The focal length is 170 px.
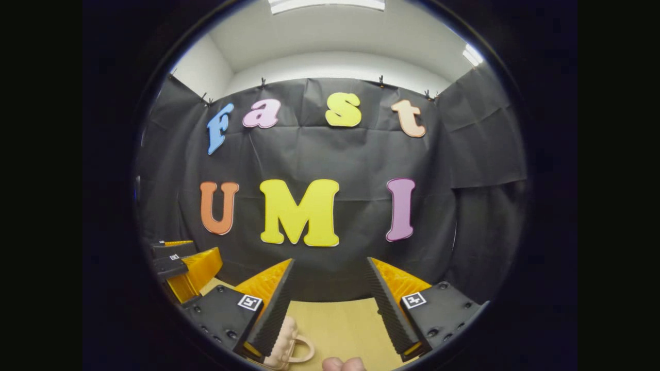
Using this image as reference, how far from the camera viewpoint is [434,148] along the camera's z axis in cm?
76.5

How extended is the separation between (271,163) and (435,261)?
102.9 centimetres

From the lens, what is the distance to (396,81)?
2.780 ft

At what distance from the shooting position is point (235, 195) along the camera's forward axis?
73.2 centimetres

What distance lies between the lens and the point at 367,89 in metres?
0.772

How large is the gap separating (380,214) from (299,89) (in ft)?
2.811

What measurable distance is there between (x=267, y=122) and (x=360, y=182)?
58.4 centimetres

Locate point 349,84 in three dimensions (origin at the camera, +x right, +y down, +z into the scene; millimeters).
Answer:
(103, -683, 761)

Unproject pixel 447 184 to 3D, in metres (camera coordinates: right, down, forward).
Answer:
(0.680, -0.029, 0.778)

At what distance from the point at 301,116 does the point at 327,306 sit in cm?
108.6

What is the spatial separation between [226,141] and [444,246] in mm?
1439

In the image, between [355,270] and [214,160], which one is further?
[214,160]

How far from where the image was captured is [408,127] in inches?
29.84

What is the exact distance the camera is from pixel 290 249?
25.63 inches

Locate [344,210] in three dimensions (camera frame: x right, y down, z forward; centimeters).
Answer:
(5.4, 10.2, 66.6)

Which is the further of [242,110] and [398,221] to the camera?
[242,110]

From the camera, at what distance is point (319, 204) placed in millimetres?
670

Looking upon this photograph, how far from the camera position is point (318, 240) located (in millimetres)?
651

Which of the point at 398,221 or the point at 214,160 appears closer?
the point at 398,221

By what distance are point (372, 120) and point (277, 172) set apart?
0.554 m

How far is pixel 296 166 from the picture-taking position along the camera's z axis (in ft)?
2.273
